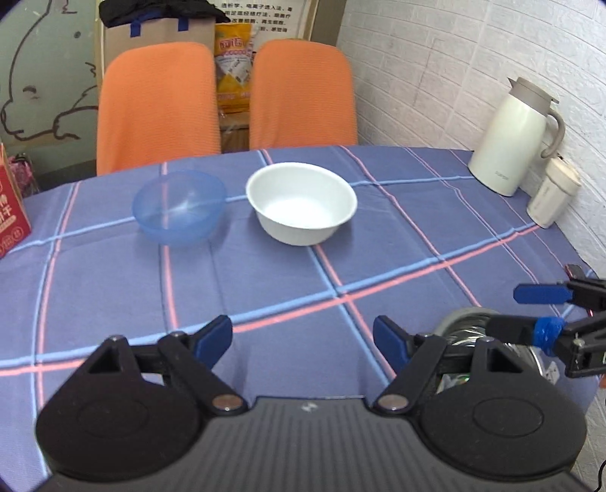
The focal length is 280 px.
Can you tell if the translucent blue bowl seen at column 180, row 206 is more than 66 cm away from the camera?
No.

camera to the small white cup seen at column 552, row 195 distance pls
Roughly 40.2 cm.

How far is the white bowl seen at column 302, row 202 from me, looking through this camera?
Roughly 32.9 cm.

Seen from the camera, which is farther off, the steel bowl seen at column 463, row 327 or the point at column 391, row 263?
The point at column 391, row 263.

What is the distance between the camera and the point at column 288, row 232?
Roughly 26.0 cm.

